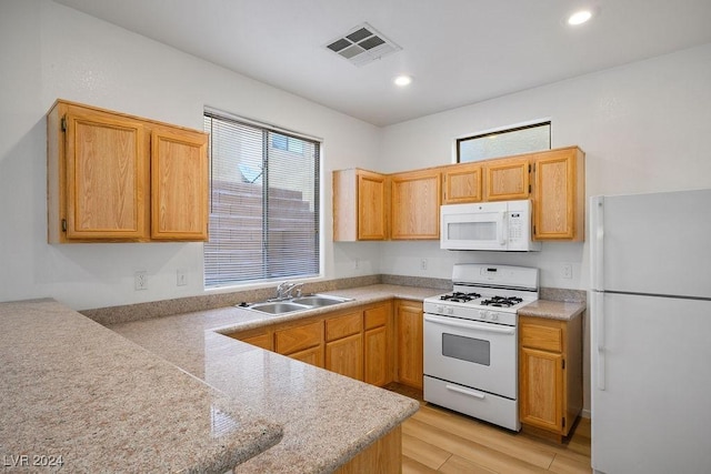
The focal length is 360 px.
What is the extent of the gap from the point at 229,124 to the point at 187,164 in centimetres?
87

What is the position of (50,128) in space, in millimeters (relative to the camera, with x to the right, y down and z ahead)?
(-1727, -616, 2020)

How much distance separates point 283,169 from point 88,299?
1923 mm

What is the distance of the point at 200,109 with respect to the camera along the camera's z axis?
9.00 ft

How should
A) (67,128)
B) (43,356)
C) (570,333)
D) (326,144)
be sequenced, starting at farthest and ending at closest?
(326,144) → (570,333) → (67,128) → (43,356)

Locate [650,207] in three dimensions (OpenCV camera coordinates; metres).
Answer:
(1.70, -0.17, 2.06)

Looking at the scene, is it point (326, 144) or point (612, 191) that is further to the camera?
point (326, 144)

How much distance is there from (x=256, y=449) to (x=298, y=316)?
2026 mm

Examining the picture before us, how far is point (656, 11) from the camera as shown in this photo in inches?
84.5

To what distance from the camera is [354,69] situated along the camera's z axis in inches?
115

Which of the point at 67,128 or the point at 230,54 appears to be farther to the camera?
the point at 230,54

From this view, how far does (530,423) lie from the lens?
8.71 ft

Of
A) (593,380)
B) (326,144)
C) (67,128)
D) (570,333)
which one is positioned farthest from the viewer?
(326,144)

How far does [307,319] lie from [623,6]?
9.33 ft

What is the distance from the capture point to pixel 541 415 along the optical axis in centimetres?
262

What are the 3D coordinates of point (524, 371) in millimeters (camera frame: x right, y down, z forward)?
(1282, 1017, 2699)

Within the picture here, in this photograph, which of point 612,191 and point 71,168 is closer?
point 71,168

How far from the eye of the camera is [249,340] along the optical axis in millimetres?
2336

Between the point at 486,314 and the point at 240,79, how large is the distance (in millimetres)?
2792

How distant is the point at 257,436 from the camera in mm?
632

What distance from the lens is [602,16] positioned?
219 centimetres

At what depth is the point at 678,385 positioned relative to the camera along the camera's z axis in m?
1.94

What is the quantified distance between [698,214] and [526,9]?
1.50 m
